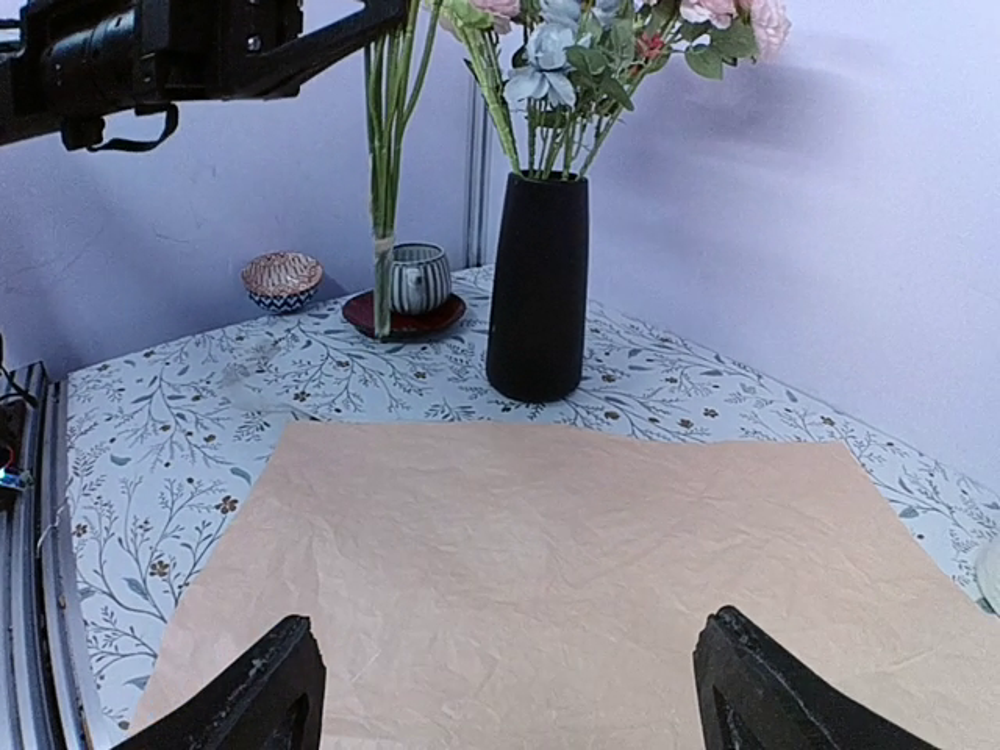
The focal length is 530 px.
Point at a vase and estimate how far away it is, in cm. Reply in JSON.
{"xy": [542, 249], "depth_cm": 45.0}
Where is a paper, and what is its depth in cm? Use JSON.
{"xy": [508, 586], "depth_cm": 31.7}
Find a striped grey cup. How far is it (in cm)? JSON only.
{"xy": [422, 274], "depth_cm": 62.5}
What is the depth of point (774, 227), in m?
0.54
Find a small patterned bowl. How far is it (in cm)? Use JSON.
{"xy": [278, 280], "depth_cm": 73.2}
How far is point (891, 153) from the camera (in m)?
0.41
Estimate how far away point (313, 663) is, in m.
0.09
